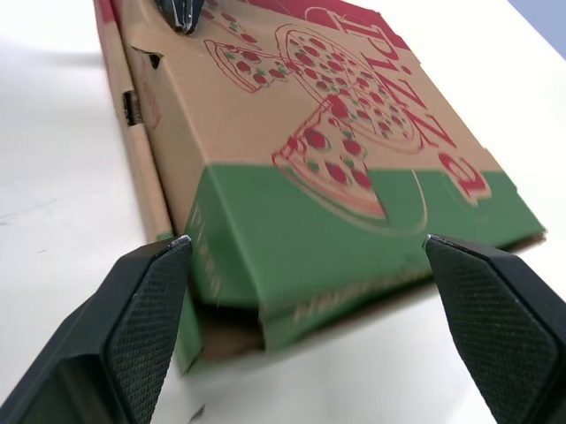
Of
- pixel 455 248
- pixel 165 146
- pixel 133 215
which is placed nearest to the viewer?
pixel 455 248

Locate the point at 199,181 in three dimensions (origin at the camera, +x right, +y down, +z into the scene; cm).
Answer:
(-2.7, -1.0, 10.9)

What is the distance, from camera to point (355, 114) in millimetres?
175

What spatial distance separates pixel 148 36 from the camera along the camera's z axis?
0.439 ft

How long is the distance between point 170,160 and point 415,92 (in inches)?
6.96

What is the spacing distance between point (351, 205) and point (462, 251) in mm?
49

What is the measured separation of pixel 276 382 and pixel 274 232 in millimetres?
79

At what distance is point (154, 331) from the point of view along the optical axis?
0.073 metres

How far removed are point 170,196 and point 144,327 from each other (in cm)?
6.2

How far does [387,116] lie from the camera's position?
192mm

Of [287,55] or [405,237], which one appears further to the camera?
[287,55]

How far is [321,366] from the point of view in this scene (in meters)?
0.151

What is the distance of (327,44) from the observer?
0.211m

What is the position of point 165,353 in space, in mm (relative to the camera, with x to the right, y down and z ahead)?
(-28, 33, 80)

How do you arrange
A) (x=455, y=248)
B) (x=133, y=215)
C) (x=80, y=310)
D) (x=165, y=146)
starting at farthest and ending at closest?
(x=133, y=215) > (x=165, y=146) > (x=455, y=248) > (x=80, y=310)

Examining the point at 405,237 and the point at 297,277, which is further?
the point at 405,237

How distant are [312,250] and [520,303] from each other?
0.055 metres

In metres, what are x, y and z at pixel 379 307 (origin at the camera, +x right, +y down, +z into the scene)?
(0.037, 0.036, 0.132)

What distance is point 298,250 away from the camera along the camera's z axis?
103 millimetres

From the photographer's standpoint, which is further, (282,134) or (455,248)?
(282,134)

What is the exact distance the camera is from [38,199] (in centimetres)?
15.9

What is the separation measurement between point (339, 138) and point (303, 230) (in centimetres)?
6.3

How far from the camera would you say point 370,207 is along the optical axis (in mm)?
133
